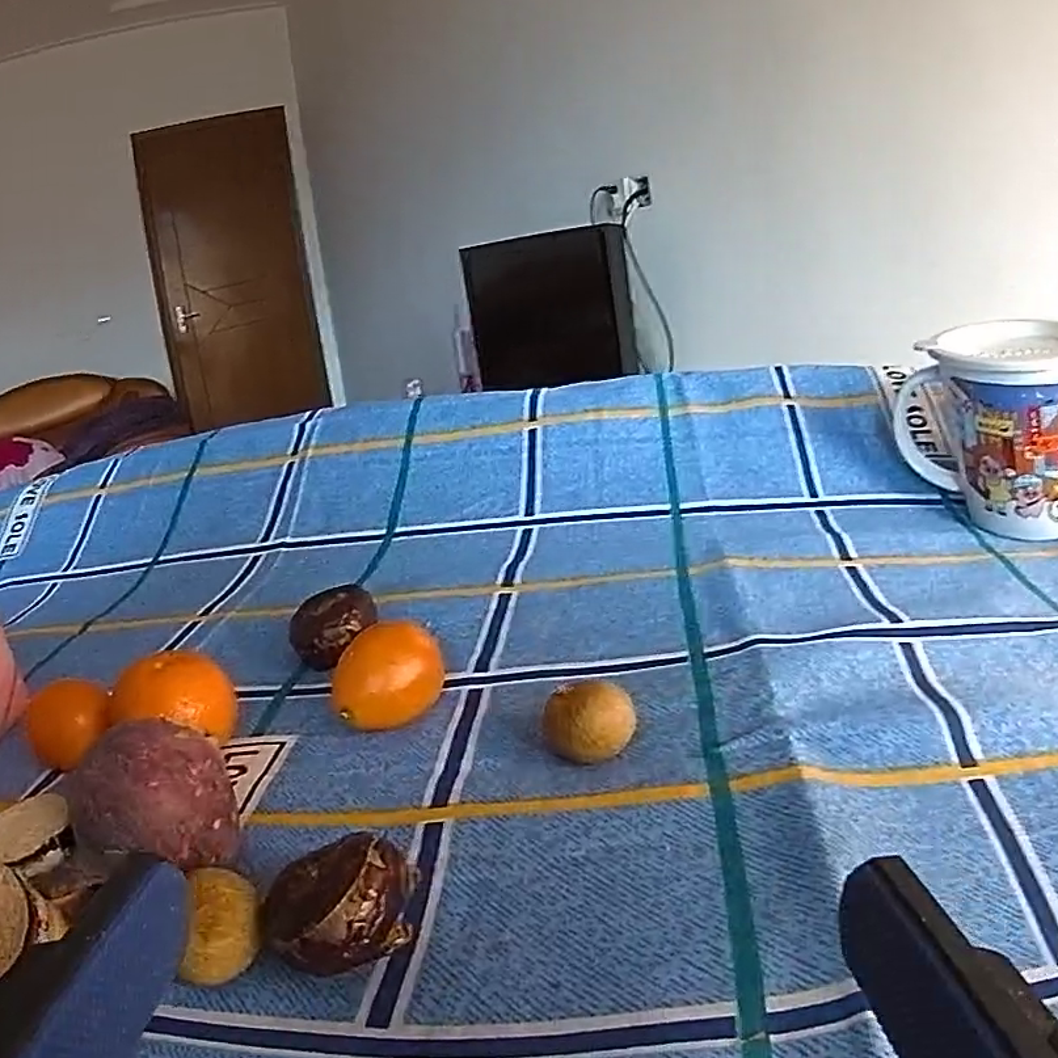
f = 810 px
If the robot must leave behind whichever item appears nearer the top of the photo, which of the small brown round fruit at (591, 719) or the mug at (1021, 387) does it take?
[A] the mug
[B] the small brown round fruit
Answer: B
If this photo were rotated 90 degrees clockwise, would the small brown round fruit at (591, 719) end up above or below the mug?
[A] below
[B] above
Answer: B
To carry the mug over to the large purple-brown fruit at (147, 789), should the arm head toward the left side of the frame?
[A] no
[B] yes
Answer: B
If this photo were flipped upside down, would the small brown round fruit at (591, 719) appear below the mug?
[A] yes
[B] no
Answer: B
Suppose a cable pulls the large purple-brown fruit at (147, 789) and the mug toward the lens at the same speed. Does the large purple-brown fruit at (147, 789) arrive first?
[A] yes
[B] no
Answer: A
